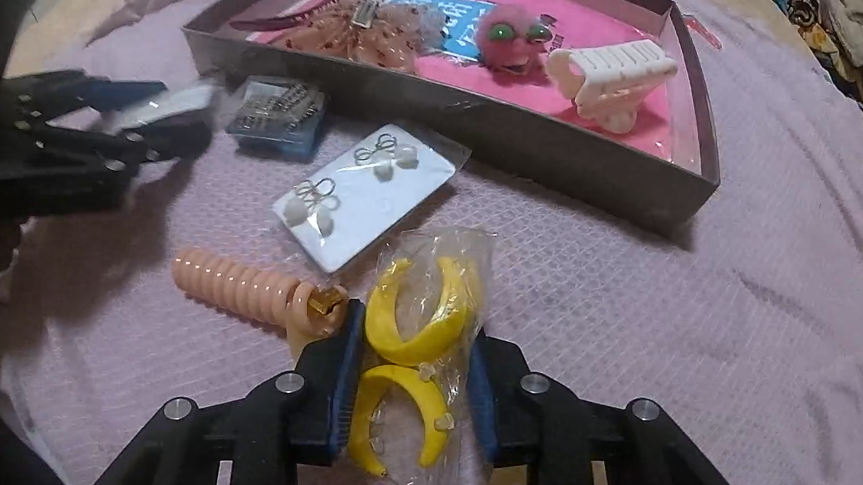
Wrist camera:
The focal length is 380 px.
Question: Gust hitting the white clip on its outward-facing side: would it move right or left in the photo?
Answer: Left

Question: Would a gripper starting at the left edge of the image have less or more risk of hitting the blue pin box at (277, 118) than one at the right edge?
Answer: More

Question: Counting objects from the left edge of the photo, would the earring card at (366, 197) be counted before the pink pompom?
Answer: Yes

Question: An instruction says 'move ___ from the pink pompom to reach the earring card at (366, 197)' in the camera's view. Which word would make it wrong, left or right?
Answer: Right

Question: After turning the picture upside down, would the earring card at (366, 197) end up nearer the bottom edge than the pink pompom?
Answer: No

